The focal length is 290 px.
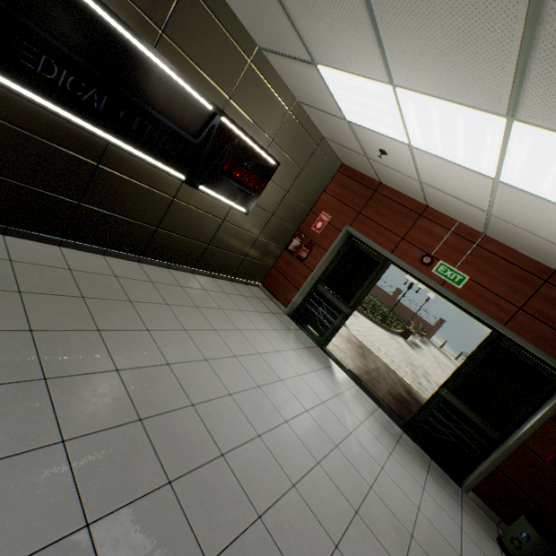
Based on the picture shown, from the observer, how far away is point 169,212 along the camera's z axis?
4.14m

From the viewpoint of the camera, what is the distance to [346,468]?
122 inches

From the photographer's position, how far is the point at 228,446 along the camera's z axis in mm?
2437

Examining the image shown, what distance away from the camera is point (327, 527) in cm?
233

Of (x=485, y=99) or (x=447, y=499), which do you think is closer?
(x=485, y=99)

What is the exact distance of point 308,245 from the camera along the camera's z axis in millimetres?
5996

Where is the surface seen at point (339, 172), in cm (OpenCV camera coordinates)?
(131, -224, 607)

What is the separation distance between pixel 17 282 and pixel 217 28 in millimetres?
3319

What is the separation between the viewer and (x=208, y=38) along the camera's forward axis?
3177 millimetres

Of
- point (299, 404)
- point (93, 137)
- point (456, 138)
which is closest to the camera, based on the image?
point (456, 138)

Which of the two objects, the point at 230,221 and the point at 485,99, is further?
the point at 230,221

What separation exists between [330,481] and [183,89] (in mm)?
4442

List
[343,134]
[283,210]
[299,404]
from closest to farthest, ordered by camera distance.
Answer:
[299,404]
[343,134]
[283,210]

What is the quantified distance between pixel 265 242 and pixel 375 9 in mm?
4297

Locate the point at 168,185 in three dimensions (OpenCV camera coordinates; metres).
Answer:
(-1.48, -1.25, 3.88)

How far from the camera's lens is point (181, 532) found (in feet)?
5.64

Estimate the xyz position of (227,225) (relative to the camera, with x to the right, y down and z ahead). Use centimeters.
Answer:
(-88, -91, 500)

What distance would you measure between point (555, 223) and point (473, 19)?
93.5 inches

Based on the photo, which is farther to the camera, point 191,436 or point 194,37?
point 194,37

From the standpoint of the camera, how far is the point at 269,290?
659cm

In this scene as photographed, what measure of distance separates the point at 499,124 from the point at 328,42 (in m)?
1.60

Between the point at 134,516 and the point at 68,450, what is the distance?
0.55 m

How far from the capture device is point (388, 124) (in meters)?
3.22
